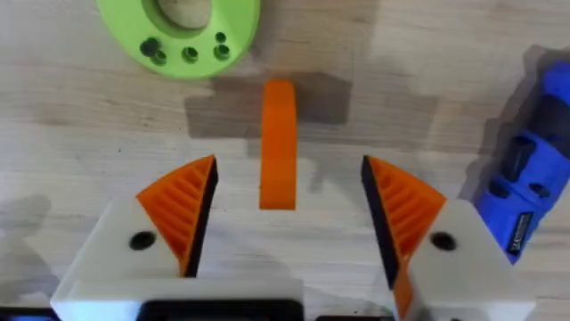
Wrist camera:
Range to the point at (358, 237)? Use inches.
13 in
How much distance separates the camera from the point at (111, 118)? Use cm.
24 cm
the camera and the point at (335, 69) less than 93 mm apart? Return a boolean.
False
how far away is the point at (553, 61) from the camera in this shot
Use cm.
22 cm
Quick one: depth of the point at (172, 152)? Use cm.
25 cm
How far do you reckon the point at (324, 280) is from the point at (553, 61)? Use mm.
279 mm
